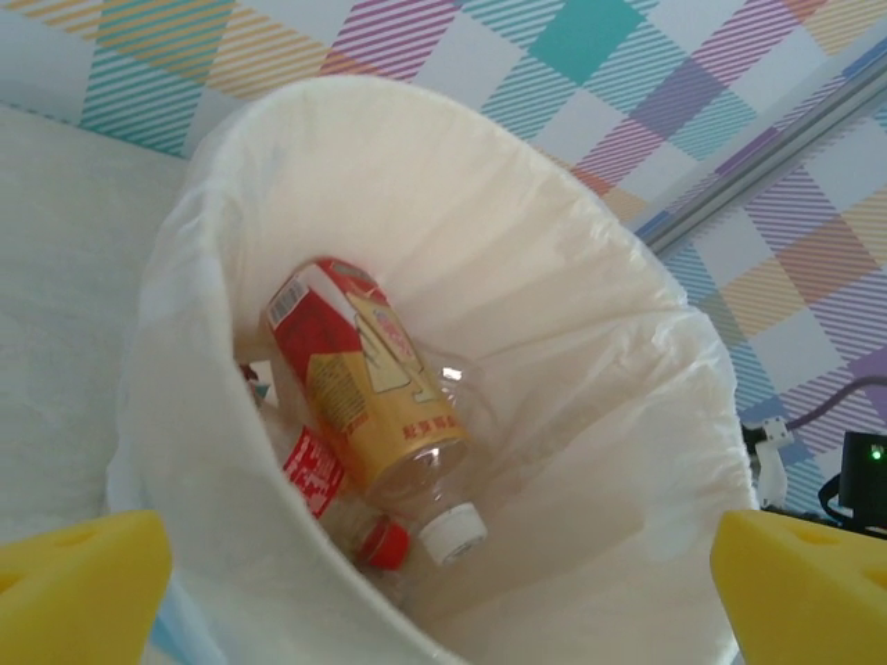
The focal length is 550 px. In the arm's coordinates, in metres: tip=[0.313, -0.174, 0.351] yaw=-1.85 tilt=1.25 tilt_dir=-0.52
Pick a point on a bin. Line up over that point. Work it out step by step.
Bin: at (509, 270)
Spot straight below the gripper: (320, 601)
Offset right in the image ~ 0.121 m
Offset up in the image ~ 0.224 m
Image right, in the arm's axes = (cos(yaw), sin(yaw)) = (cos(-1.85), sin(-1.85)) = (-0.276, -0.961)
Image up, in the arm's axes = (-sin(yaw), cos(yaw)) = (0.961, -0.276)
Move = offset right * image right + offset up * image up = 0.121 * (-0.276, -0.961) + 0.224 * (0.961, -0.276) = (0.182, -0.178) m
Goal = tip + move = (0.313, -0.174) + (0.182, -0.178) = (0.495, -0.352) m
Length of the move = sqrt(0.182**2 + (-0.178)**2) = 0.255 m
Already lined up (within 0.02 m)? 0.255 >= 0.02, so no
